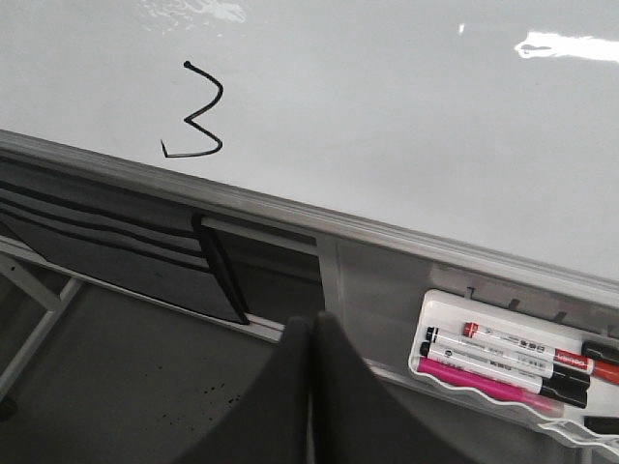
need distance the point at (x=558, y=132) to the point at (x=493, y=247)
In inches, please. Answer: 3.4
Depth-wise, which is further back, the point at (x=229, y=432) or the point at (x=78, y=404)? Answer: point at (x=78, y=404)
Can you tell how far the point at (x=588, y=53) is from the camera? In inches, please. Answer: 10.6
